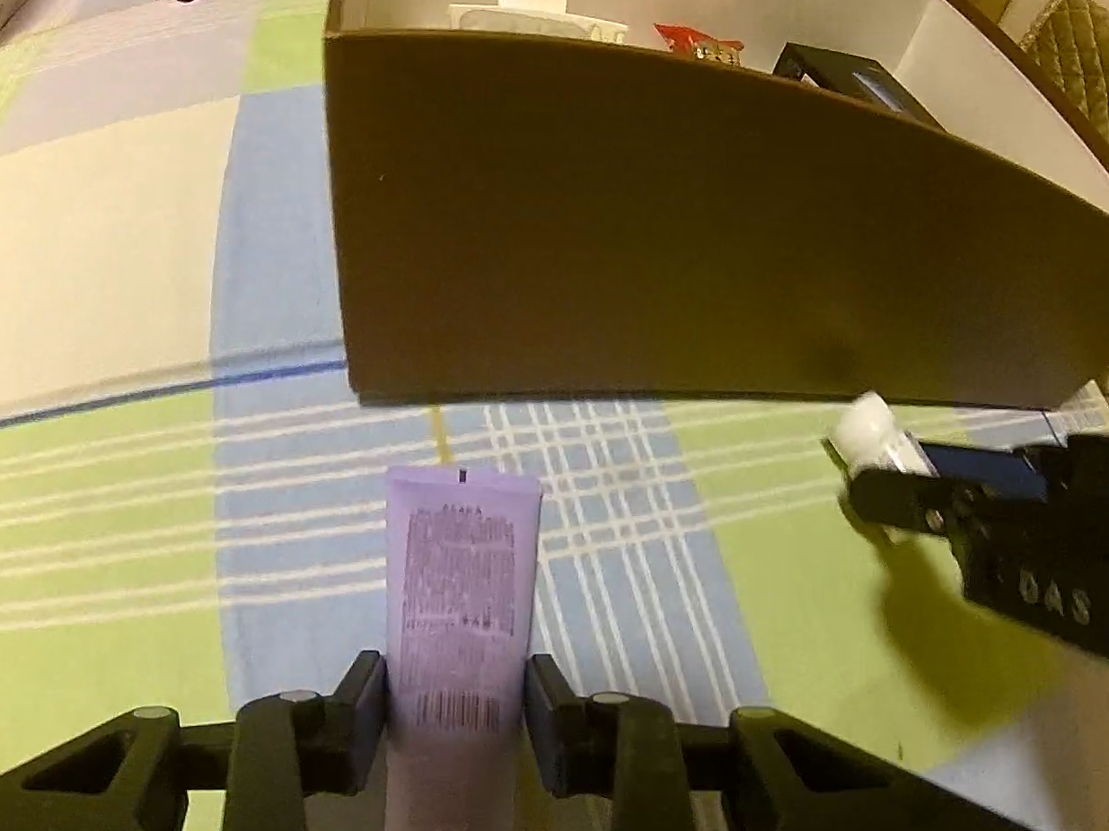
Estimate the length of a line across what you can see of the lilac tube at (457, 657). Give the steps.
Physical size ≈ 3.1 cm
Endpoints: (387, 657), (525, 658)
Size in pixels = sqrt((525 - 387)^2 + (658 - 657)^2) = 138 px
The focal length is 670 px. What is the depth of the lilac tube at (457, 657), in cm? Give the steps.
Depth = focal length * physical size / size in pixels = 670 * 3.1 / 138 = 15.1 cm
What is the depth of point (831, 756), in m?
0.077
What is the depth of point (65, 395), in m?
0.197
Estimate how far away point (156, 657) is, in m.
0.165
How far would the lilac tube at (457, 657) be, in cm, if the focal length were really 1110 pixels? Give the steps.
Depth = focal length * physical size / size in pixels = 1110 * 3.1 / 138 = 24.9 cm
